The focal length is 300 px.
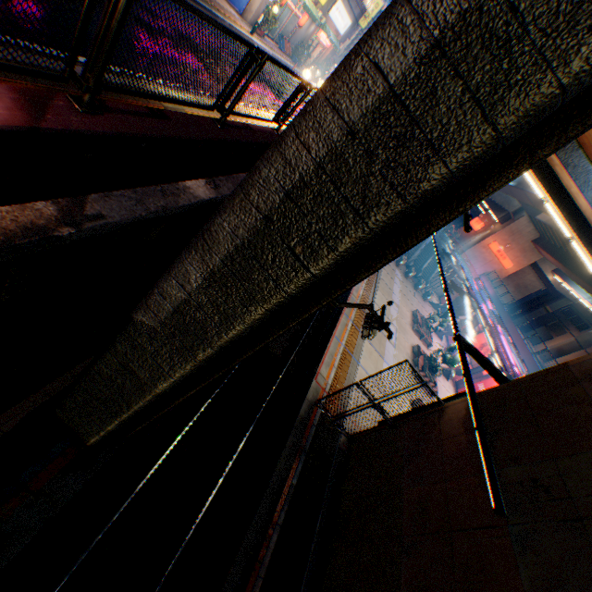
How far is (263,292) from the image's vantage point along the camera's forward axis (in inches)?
141

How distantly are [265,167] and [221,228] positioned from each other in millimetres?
861

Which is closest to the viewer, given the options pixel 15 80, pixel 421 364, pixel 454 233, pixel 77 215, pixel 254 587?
pixel 77 215

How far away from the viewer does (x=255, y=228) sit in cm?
325

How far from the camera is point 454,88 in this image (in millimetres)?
2217

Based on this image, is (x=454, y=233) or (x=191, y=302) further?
(x=454, y=233)

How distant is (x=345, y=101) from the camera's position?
2480 mm

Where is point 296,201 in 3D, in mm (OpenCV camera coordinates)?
(5, -952, 2973)

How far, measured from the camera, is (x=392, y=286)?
108ft

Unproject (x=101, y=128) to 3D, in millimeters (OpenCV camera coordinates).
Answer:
(-1998, -1723, 3037)

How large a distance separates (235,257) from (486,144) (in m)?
2.60

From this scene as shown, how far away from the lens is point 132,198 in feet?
12.8

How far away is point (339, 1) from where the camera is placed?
23.9 metres

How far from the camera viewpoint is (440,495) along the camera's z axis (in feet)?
29.7

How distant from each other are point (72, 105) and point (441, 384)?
101 ft

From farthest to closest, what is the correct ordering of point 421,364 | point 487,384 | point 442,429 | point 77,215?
point 487,384, point 421,364, point 442,429, point 77,215

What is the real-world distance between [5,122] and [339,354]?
1681cm

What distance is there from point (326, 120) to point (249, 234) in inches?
53.7

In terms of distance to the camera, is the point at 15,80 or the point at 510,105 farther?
the point at 15,80

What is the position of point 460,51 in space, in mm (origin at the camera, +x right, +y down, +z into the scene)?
(1178, -1755, 2123)

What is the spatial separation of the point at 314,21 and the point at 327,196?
27.7m

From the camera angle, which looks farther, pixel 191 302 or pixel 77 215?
pixel 191 302

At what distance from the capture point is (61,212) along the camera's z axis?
3094 millimetres
